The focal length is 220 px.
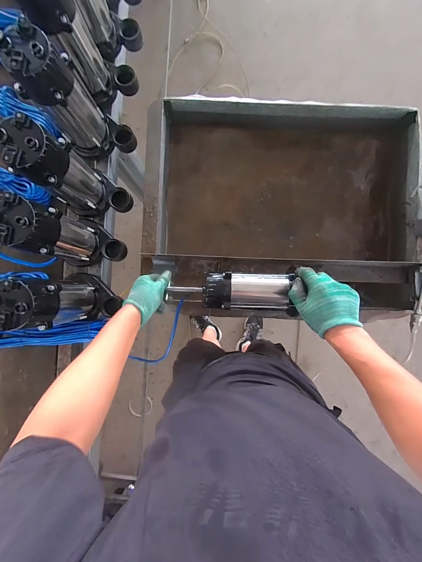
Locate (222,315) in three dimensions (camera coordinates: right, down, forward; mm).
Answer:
(32, 96, 594)

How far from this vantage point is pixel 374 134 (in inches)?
26.71

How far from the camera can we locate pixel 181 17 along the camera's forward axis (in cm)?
160.5

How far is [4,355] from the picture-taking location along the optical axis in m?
0.596

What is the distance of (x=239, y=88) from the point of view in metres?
1.435

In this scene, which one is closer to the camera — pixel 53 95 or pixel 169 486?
pixel 169 486

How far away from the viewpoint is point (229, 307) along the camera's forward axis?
1.682ft

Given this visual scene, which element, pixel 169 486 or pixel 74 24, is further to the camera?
pixel 74 24

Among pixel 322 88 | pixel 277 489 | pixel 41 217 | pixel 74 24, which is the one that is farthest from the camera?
pixel 322 88

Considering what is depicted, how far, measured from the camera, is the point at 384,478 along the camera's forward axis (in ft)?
0.650

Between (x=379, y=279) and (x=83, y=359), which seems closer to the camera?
(x=83, y=359)

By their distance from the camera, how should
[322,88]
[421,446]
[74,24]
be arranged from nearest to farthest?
1. [421,446]
2. [74,24]
3. [322,88]

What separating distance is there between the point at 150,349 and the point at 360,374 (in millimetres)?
1138

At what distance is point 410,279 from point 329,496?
0.609 m

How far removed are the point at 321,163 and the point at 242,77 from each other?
118.2cm

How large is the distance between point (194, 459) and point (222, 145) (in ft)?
2.707

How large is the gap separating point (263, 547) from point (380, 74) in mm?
1847

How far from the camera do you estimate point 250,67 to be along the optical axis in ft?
5.124

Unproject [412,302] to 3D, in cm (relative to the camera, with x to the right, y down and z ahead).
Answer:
(53.2, 5.8, 57.4)

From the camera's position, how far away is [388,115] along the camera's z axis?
0.627m

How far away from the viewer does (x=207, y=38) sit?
1.524 m

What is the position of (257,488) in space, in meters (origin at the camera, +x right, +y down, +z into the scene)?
(0.040, 0.175, 0.181)

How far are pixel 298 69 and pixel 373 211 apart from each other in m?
1.346
